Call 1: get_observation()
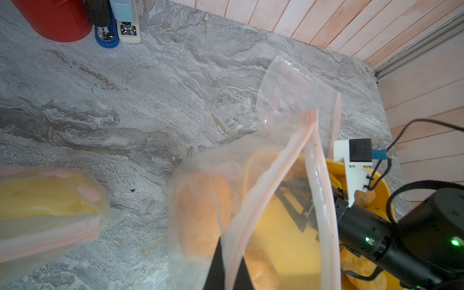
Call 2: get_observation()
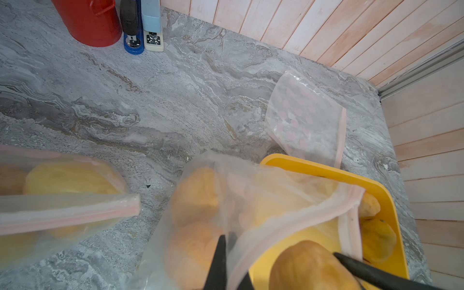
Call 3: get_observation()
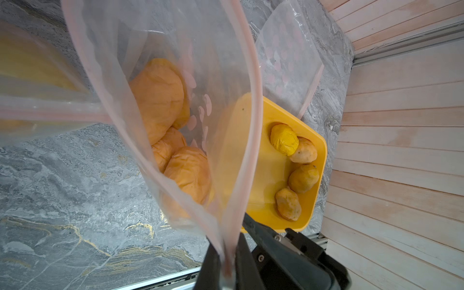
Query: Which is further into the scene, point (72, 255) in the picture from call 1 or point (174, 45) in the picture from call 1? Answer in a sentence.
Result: Between point (72, 255) in the picture from call 1 and point (174, 45) in the picture from call 1, the greater distance from the camera belongs to point (174, 45) in the picture from call 1.
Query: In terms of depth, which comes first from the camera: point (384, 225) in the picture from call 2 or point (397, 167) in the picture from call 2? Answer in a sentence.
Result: Between point (384, 225) in the picture from call 2 and point (397, 167) in the picture from call 2, the one that comes first in depth is point (384, 225) in the picture from call 2.
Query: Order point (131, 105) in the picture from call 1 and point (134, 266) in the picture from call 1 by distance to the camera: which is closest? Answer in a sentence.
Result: Weighing point (131, 105) in the picture from call 1 against point (134, 266) in the picture from call 1 for camera distance, the nearer is point (134, 266) in the picture from call 1.
